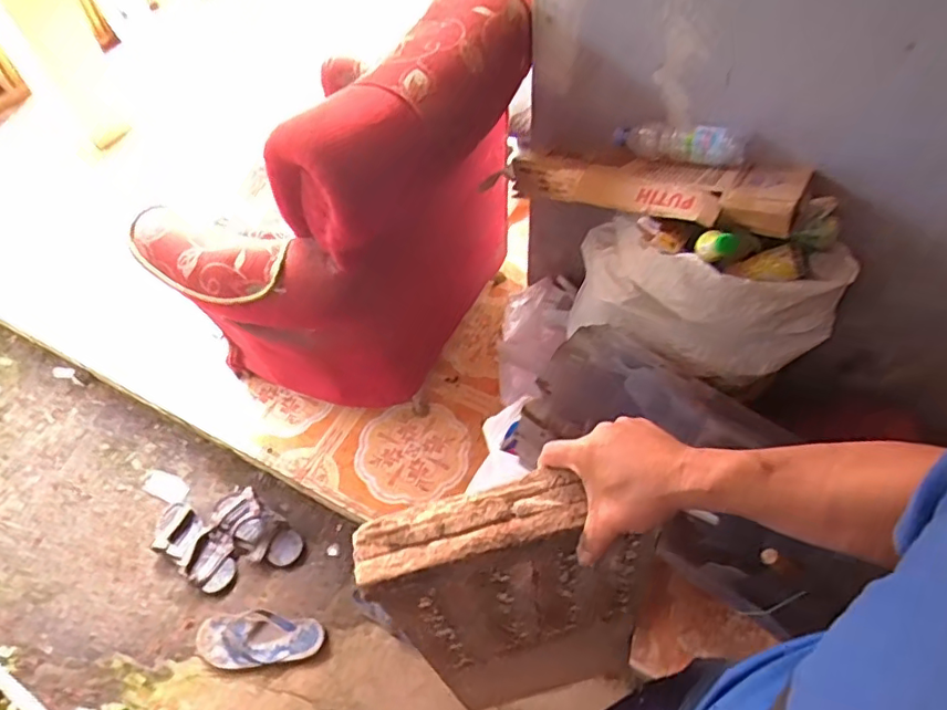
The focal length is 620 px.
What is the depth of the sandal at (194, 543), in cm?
151.1
